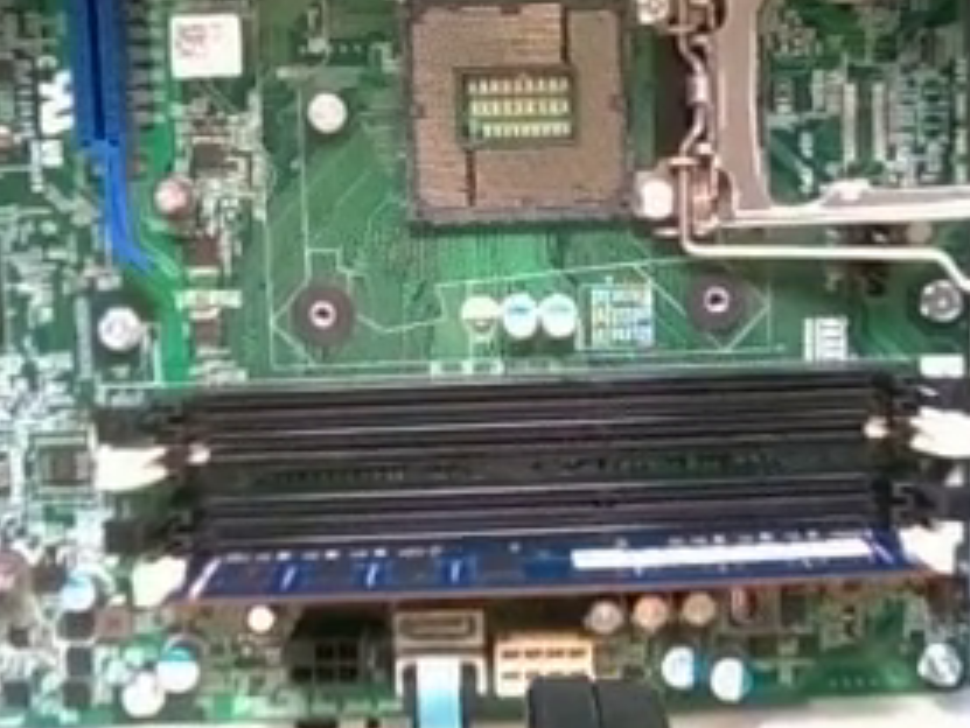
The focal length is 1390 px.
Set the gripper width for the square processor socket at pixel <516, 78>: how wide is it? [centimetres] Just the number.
4.0
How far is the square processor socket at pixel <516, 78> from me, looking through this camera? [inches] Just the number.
10.1
